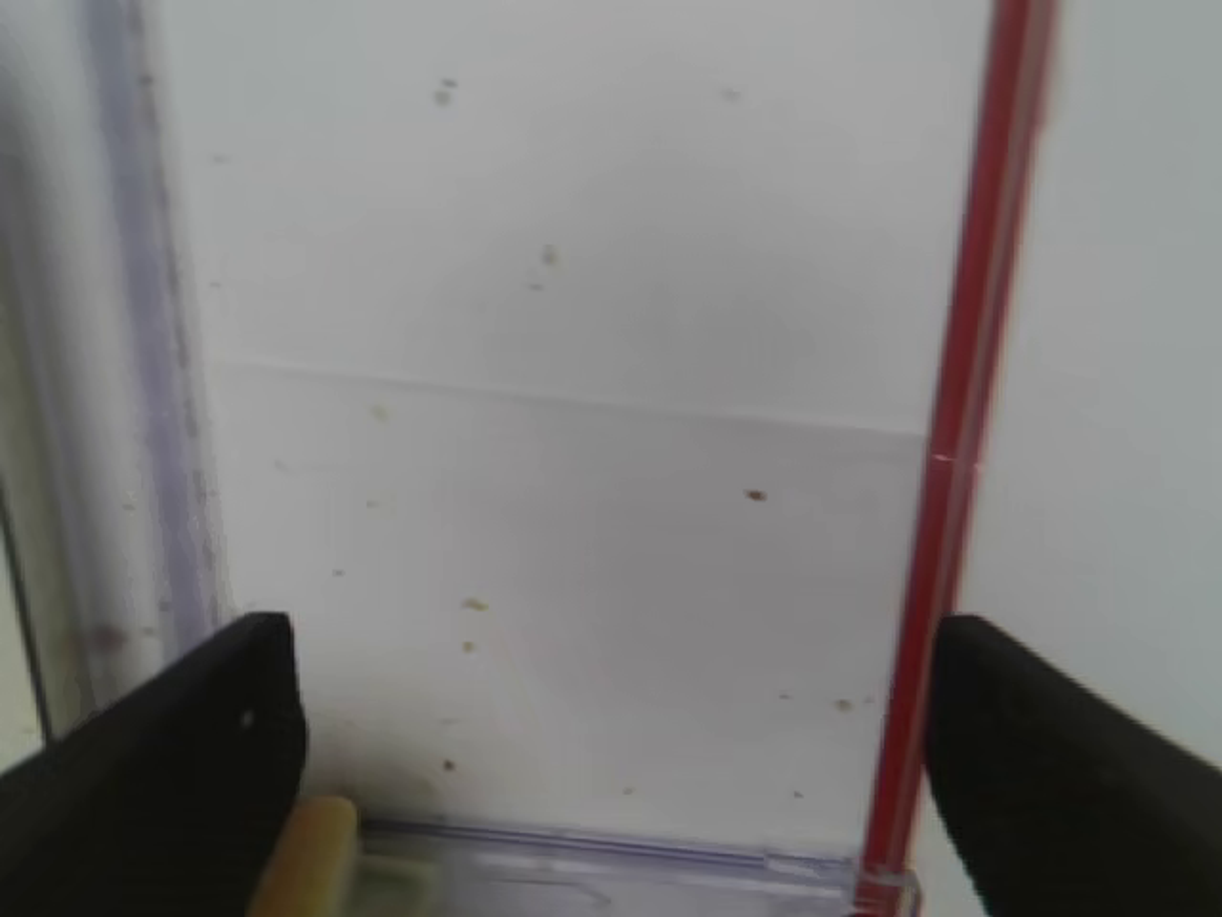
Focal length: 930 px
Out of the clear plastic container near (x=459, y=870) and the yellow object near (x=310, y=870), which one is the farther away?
clear plastic container
